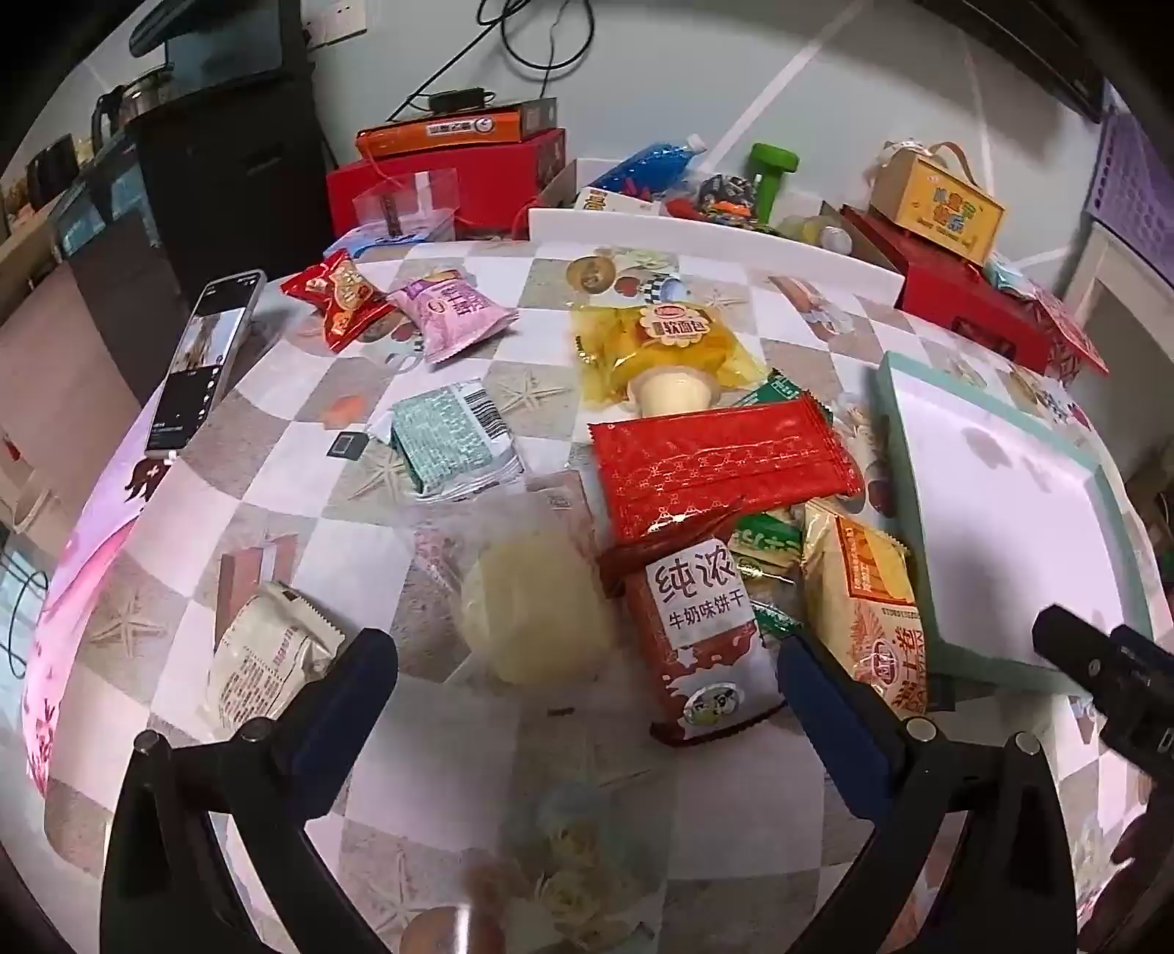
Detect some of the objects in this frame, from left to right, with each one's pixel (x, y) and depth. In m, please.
1. white snack packet: [276, 643]; 0.146 m
2. red snack packet: [349, 302]; 0.278 m
3. pink snack packet: [450, 315]; 0.256 m
4. teal snack packet: [452, 441]; 0.198 m
5. white tray: [547, 223]; 0.384 m
6. yellow bread packet: [614, 346]; 0.233 m
7. red snack packet: [655, 473]; 0.189 m
8. red snack packet: [712, 670]; 0.139 m
9. green snack packet: [766, 537]; 0.182 m
10. green snack packet: [772, 621]; 0.172 m
11. green snack packet: [777, 387]; 0.236 m
12. yellow bread packet: [861, 604]; 0.146 m

